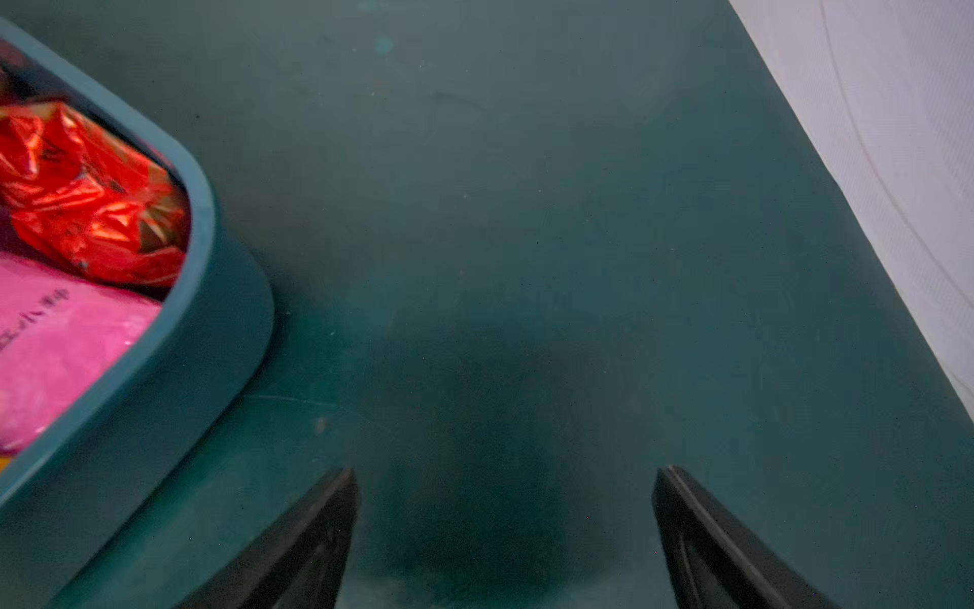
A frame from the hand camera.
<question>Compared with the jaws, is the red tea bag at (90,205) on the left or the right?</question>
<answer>left</answer>
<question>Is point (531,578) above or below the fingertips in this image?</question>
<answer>Below.</answer>
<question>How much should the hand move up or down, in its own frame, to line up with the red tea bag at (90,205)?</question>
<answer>6.4 cm up.</answer>
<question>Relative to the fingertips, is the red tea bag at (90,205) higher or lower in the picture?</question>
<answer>Higher.</answer>
